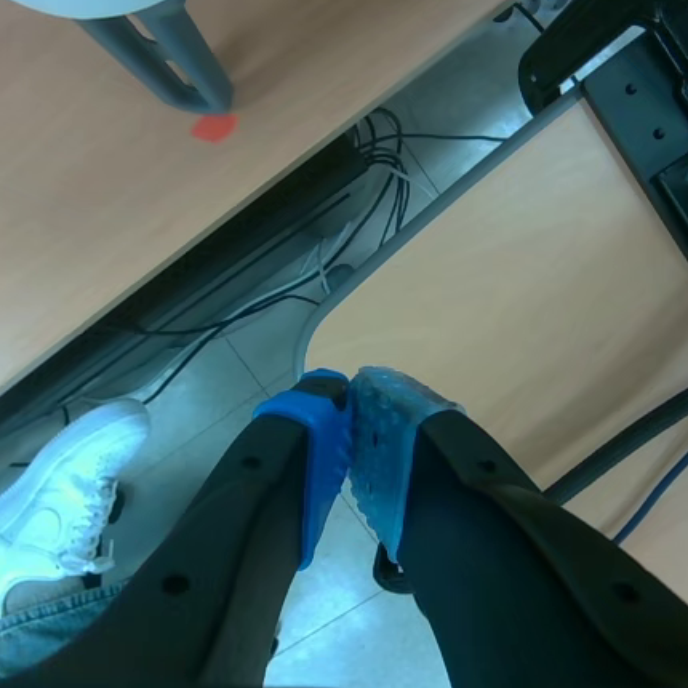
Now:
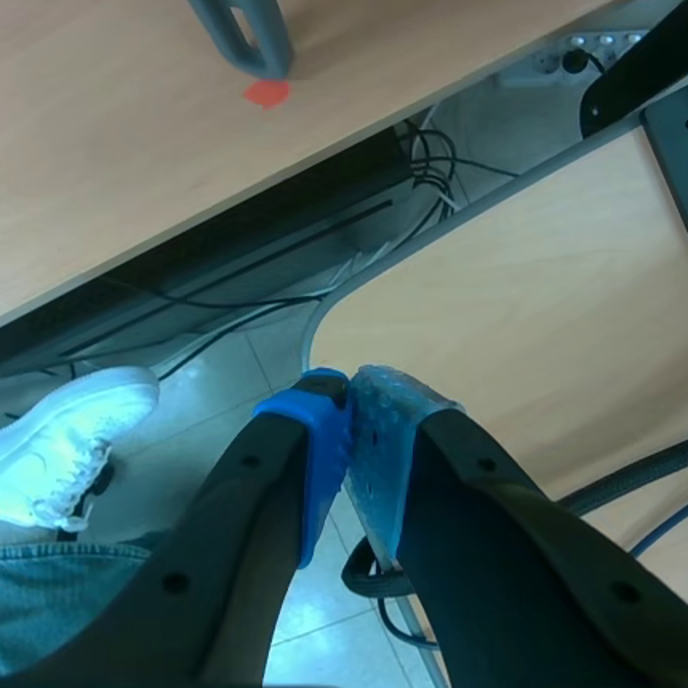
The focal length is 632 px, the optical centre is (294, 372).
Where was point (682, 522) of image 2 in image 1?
[686, 468]
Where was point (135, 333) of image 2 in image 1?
[120, 366]
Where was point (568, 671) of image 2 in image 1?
on the gripper
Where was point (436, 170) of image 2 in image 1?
[384, 149]
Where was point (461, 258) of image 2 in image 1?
[433, 257]
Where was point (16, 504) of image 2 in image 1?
[40, 562]
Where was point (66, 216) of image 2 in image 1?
[37, 283]
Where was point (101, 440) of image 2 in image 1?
[106, 478]
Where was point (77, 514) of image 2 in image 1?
[100, 554]
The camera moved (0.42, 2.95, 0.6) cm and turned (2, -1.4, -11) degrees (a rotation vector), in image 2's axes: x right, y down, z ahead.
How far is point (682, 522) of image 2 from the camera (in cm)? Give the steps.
Same point in image 1: (686, 468)
Lens distortion: small
With the camera's turn undone = (686, 468) rotated by (-2, 1.4, 11) degrees = (682, 569)
Parallax in y = 569 - 522 = 47 px
Pixels from centre = 569 - 372 = 197 px
Depth = (focal length * move down - pixels from centre * move ahead) / parallax = (632 * 2.95 - 197 * 0.6) / 47 = (1864.4 - 118.2) / 47 = 1746.2 / 47 = 37.2 cm
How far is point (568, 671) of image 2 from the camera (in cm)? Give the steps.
Same point in image 1: it moves with the camera, so can't triangulate
Depth ~ 6.7 cm
